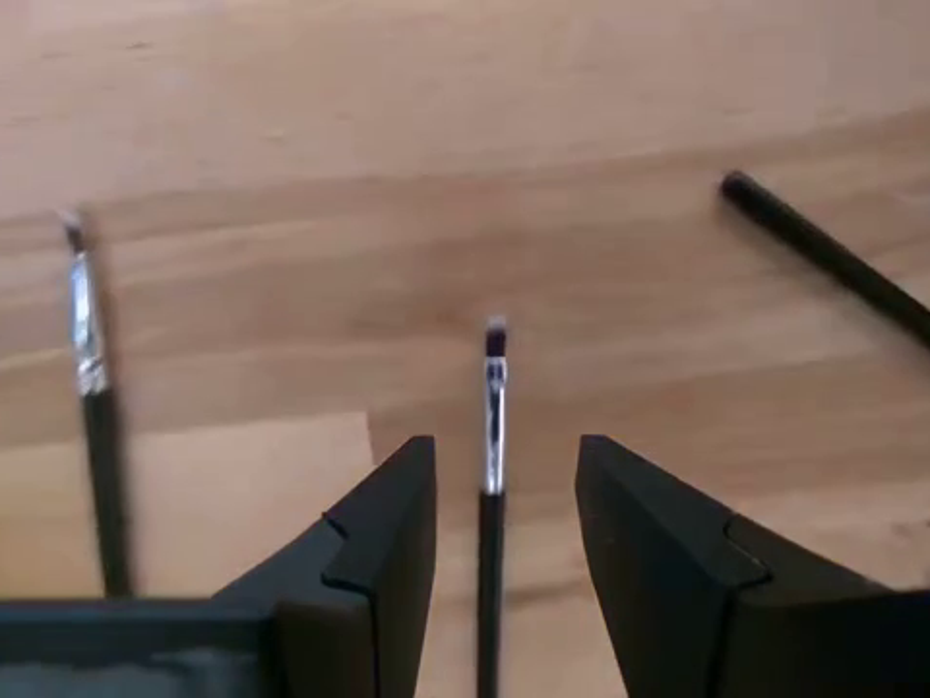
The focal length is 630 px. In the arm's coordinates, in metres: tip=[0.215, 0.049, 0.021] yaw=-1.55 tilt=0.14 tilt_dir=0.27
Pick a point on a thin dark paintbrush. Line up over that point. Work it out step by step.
Thin dark paintbrush: at (493, 437)
Going straight down, the gripper lands at: (507, 393)
Error right in the image ≈ -0.003 m
Error up in the image ≈ -0.011 m
Image right, in the arm's axes = (cos(yaw), sin(yaw)) = (cos(-1.55), sin(-1.55)) = (0.021, -1.000)
Image up, in the arm's axes = (-sin(yaw), cos(yaw)) = (1.000, 0.021)
Move = error right × image right + error up × image up = -0.003 × (0.021, -1.000) + (-0.011) × (1.000, 0.021) = (-0.011, 0.003) m
New position = tip + move = (0.215, 0.049) + (-0.011, 0.003) = (0.204, 0.052) m
Distance to move = √((-0.011)² + 0.003²) = 0.011 m
Already lined up (within 0.02 m)? 0.011 < 0.02, so yes
